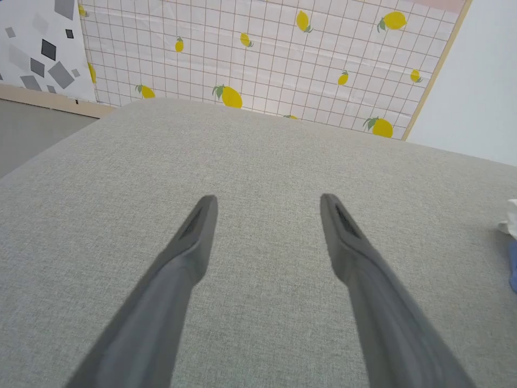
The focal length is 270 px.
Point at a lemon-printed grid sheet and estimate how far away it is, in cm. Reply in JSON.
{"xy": [327, 62], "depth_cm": 91.3}
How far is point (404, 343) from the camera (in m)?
0.06
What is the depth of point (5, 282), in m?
0.19
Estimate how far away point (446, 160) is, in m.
0.46
